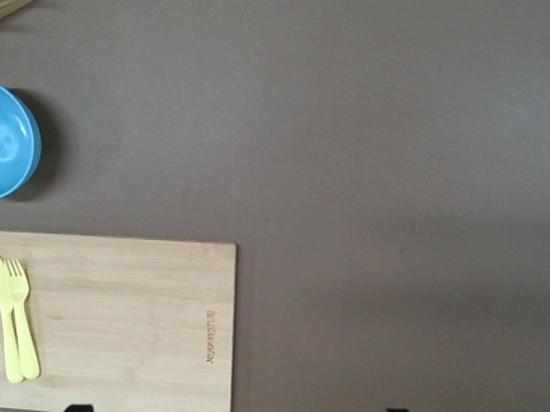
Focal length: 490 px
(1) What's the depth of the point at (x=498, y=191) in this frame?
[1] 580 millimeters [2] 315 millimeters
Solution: 1
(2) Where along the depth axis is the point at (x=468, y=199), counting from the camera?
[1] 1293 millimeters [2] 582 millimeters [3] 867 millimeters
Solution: 2
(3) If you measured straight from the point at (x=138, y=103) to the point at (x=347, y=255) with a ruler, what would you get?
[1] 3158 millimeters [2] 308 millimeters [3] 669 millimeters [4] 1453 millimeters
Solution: 2
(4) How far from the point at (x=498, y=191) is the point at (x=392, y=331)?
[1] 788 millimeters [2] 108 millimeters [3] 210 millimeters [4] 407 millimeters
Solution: 3
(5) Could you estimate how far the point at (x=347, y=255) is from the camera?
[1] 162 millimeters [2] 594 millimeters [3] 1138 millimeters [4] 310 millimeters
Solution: 2
